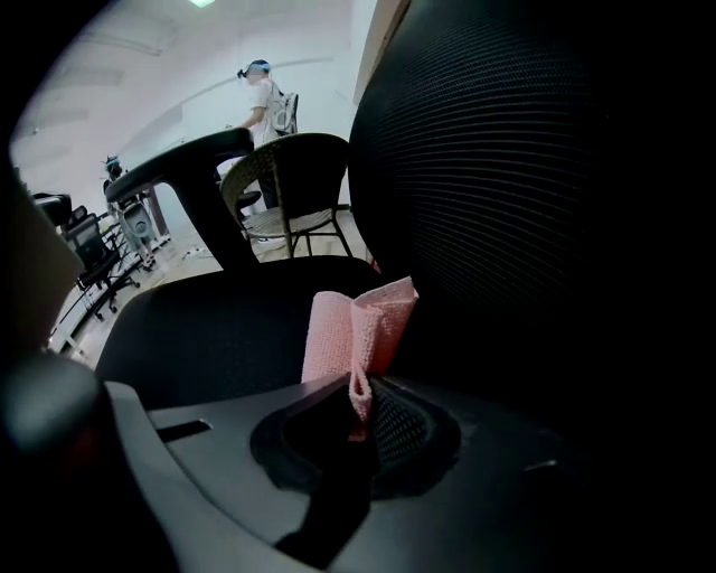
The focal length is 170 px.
the surface at (346, 133) depth (from camera) - 5.6 feet
depth at the surface at (266, 250) - 4.6 feet
distance the surface at (232, 177) to the surface at (266, 250) - 3.7 feet
distance camera to the surface at (232, 177) - 1.2 feet
greater camera distance (the surface at (241, 198), the surface at (284, 411)) - the surface at (241, 198)
the surface at (284, 411) to the surface at (272, 251) dist - 5.2 feet
foreground pick, the surface at (272, 251) vs the surface at (271, 175) - the surface at (271, 175)
